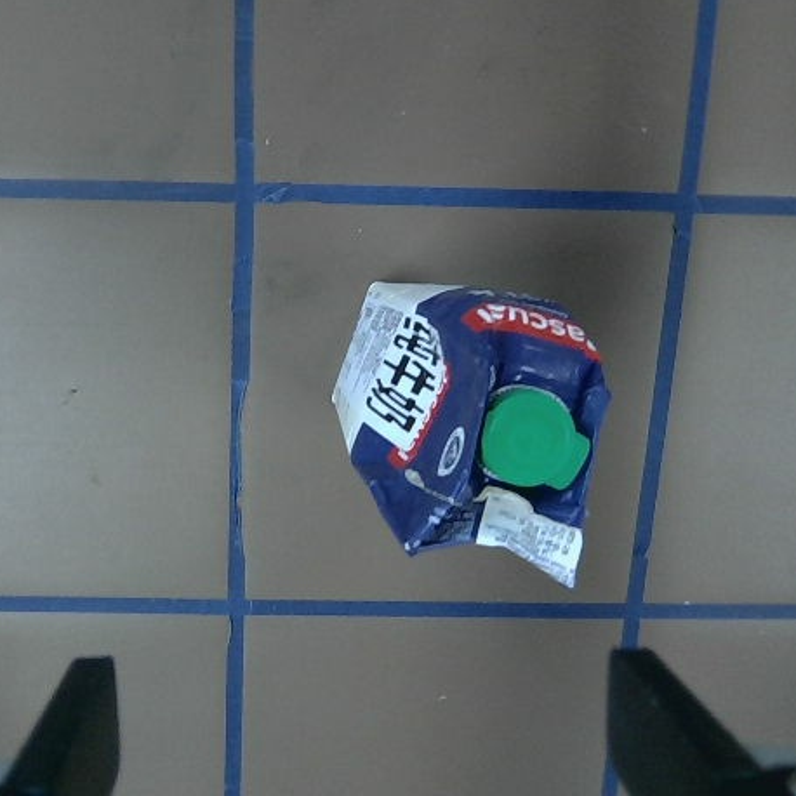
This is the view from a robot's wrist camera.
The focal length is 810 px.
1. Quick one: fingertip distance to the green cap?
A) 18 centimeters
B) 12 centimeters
B
